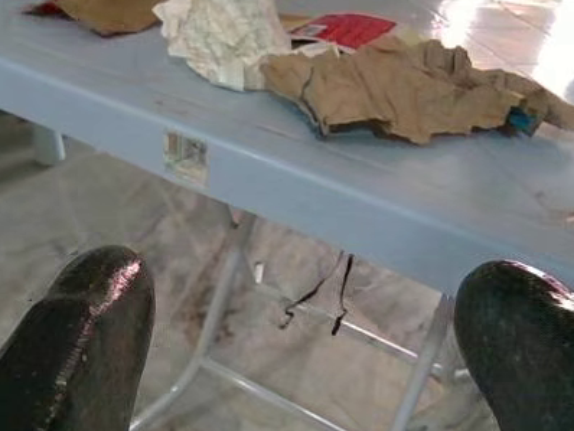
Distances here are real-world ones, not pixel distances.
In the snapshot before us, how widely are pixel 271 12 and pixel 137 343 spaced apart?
1.390 feet

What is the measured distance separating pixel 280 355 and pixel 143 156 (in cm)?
87.1

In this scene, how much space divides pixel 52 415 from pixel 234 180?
289 millimetres

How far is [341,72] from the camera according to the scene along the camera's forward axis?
1.277 ft

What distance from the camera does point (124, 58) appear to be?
43.8cm

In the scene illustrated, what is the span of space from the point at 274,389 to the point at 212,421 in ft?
0.441

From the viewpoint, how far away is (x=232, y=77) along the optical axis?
1.343ft

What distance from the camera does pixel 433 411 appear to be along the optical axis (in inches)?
44.06

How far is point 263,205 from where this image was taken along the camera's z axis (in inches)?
13.49

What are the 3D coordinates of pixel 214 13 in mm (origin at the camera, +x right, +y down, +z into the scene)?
(-58, -159, 463)

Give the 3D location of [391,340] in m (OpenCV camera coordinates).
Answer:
(0.223, 0.269, 1.259)

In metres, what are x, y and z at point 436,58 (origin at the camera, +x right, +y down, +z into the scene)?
(0.110, -0.116, 0.439)

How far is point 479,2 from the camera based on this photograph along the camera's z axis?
29.38 inches

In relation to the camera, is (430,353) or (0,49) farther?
(430,353)

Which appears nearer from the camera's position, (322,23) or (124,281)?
(124,281)

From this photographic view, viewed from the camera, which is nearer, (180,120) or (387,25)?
(180,120)

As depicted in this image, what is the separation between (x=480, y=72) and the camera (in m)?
0.426

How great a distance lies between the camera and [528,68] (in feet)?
1.722

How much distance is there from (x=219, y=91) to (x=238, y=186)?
0.296ft

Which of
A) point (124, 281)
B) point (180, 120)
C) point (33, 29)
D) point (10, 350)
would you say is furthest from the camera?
point (33, 29)

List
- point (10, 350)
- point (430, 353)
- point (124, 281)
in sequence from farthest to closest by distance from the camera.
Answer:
point (430, 353)
point (124, 281)
point (10, 350)

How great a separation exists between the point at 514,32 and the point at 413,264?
43.6 cm

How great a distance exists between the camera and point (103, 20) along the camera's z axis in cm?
48.4
